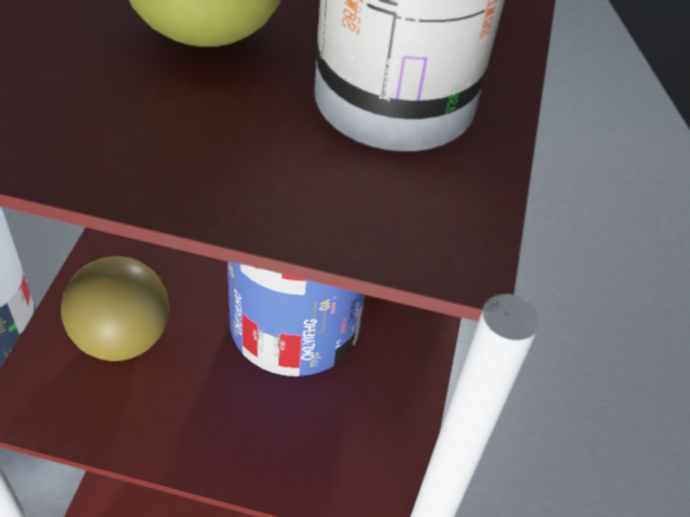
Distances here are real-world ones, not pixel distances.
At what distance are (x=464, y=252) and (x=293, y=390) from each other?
217 mm

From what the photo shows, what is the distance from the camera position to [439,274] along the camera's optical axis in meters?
0.271

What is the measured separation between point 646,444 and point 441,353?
0.538 metres

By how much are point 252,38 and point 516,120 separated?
0.111 meters

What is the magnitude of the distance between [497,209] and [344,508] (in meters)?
0.206

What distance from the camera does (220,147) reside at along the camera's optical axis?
0.986ft

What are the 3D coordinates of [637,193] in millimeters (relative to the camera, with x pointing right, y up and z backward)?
(410, 91, -1184)

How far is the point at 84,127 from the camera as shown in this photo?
30.1cm

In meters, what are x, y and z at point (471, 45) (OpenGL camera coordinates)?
(0.042, 0.070, -0.279)

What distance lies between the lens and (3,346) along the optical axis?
2.728ft

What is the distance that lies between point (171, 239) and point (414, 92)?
9.5 cm

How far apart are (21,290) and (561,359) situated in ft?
1.969

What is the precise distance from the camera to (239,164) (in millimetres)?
296

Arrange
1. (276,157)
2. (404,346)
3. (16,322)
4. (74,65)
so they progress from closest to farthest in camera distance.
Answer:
(276,157) < (74,65) < (404,346) < (16,322)

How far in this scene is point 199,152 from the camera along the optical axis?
298 mm

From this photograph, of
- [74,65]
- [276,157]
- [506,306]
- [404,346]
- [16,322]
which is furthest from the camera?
[16,322]

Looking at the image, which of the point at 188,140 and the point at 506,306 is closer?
the point at 506,306

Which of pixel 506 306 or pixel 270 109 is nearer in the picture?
pixel 506 306

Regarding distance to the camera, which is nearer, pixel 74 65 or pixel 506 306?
pixel 506 306

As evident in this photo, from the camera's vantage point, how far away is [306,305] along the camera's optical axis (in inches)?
16.52

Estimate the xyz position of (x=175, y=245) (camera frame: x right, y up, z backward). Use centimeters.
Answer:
(-5.5, 0.4, -27.6)

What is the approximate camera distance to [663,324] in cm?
103.9

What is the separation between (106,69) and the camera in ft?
1.059
